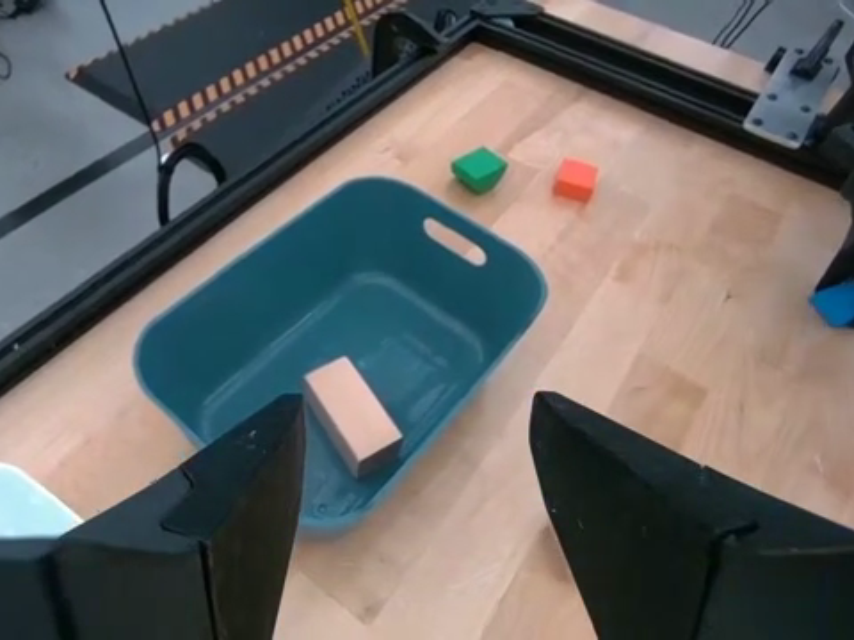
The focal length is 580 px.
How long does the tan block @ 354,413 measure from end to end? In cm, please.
Looks like 6.8 cm.
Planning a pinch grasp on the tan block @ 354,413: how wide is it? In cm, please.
I'd say 3.6 cm.
